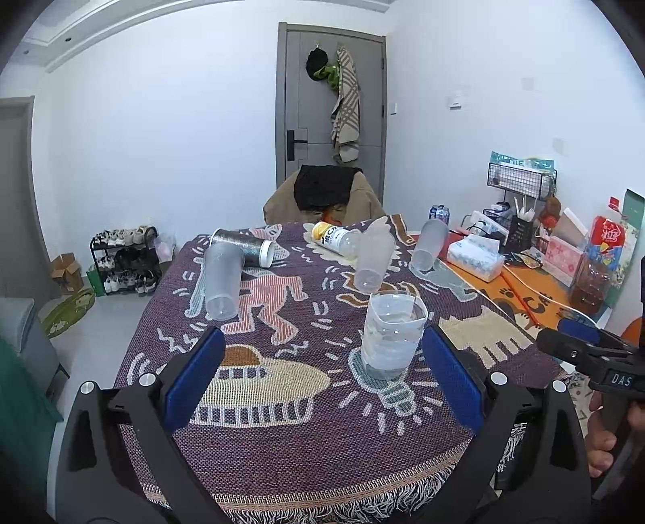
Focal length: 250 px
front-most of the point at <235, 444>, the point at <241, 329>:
the point at <235, 444>
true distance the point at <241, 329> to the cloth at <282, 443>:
8.1 inches
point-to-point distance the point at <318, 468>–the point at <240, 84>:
80.5 inches
